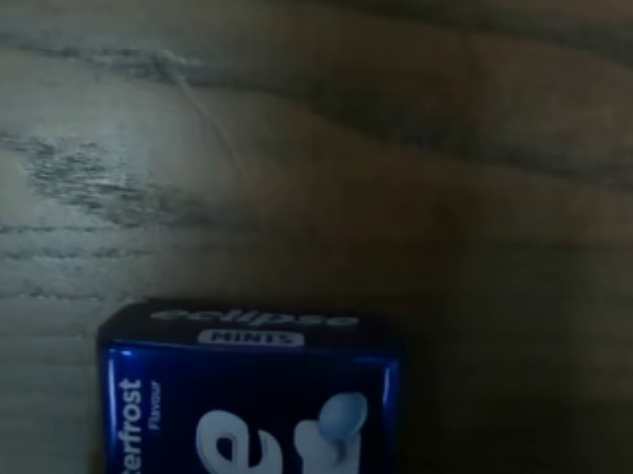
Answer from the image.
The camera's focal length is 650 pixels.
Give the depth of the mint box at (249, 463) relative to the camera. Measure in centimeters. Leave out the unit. 7.9
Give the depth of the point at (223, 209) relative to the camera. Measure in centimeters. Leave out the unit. 10.0
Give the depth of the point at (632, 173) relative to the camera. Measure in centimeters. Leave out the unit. 10.1
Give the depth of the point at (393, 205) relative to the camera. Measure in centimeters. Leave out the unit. 10.0
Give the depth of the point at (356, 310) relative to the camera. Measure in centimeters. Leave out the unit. 10.1
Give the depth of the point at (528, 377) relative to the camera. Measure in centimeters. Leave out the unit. 10.3
